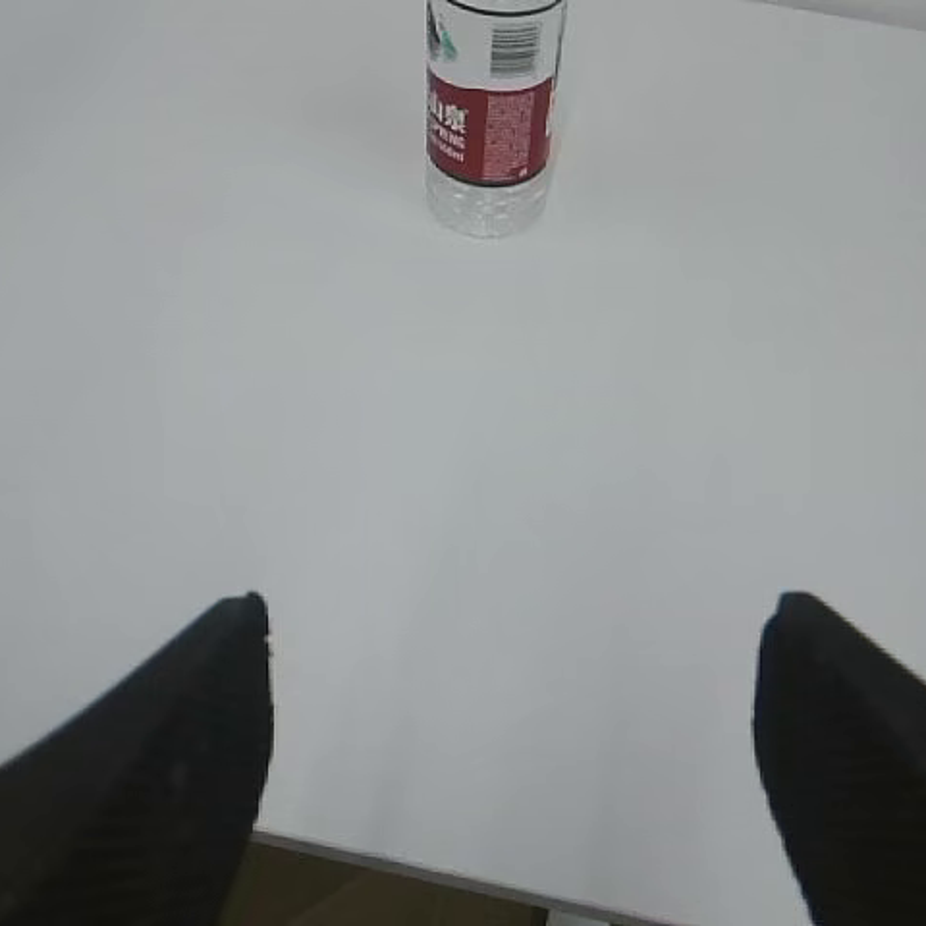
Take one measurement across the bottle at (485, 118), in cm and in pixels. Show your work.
True size ≈ 6.0 cm
Edges: (427, 118), (554, 118)
Apparent size = 554 − 427 = 127 px
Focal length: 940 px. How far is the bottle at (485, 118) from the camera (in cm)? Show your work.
Depth = focal length × true size ÷ apparent size = 940 × 6.0 ÷ 127 = 44.4 cm
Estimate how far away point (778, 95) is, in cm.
60.0
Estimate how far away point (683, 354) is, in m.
0.462
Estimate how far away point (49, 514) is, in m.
0.378
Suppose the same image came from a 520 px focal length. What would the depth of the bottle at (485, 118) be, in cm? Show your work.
Depth = focal length × true size ÷ apparent size = 520 × 6.0 ÷ 127 = 24.6 cm
